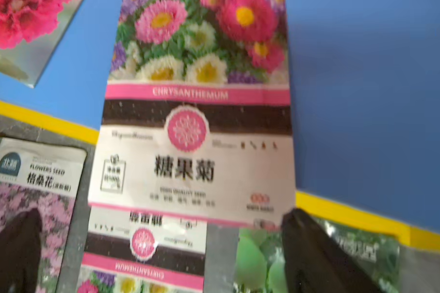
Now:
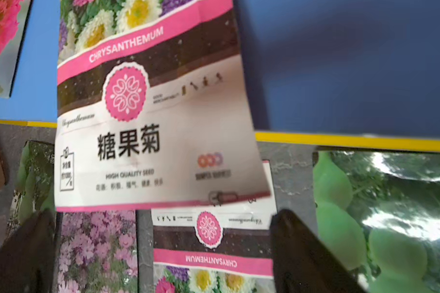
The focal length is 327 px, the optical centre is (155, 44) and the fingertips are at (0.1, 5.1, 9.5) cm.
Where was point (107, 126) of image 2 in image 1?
[165, 150]
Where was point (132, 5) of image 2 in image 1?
[202, 65]
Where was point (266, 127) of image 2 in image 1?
[299, 187]
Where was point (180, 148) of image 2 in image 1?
[233, 184]
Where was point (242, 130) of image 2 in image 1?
[287, 185]
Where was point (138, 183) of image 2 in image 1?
[189, 201]
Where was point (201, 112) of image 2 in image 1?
[255, 164]
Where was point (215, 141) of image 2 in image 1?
[264, 187]
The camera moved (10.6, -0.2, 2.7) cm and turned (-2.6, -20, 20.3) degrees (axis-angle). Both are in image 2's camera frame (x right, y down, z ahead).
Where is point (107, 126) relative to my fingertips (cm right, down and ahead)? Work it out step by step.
Match in image 1: (165, 150)
Lens distortion: small
Corrected for the turn = (165, 150) rotated by (2.6, 20, -20.3) degrees = (320, 111)
Parallax in x = 320 - 107 = 213 px
Pixels from centre = 320 - 155 = 165 px
Depth = (focal length * move right - pixels from centre * move ahead) / parallax = (327 * 10.6 - 165 * 2.7) / 213 = (3466.2 - 445.5) / 213 = 3020.7 / 213 = 14.2 cm
Right of the camera ≈ -2.1 cm
Down from the camera ≈ 3.3 cm
Offset = (right, down, depth) - fingertips = (-2.1, 3.3, 14.2) - (0.1, 5.1, 9.5) = (-2.2, -1.8, 4.7) cm
Between the fingers? no
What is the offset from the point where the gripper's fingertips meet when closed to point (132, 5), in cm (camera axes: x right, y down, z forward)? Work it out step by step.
Match in image 1: (202, 65)
Lens distortion: small
Corrected for the turn = (202, 65) rotated by (2.6, 20, -20.3) degrees = (330, 10)
Parallax in x = 330 - 132 = 198 px
Pixels from centre = 330 - 155 = 175 px
Depth = (focal length * move right - pixels from centre * move ahead) / parallax = (327 * 10.6 - 175 * 2.7) / 198 = (3466.2 - 472.5) / 198 = 2993.7 / 198 = 15.1 cm
Right of the camera = (x - centre x) * depth / focal length = (132 - 155) * 15.1 / 327 = -1.1 cm
Down from the camera = (y - centre y) * depth / focal length = (5 - 44) * 15.1 / 327 = -1.8 cm
Offset = (right, down, depth) - fingertips = (-1.1, -1.8, 15.1) - (0.1, 5.1, 9.5) = (-1.2, -6.9, 5.6) cm
Between the fingers? no
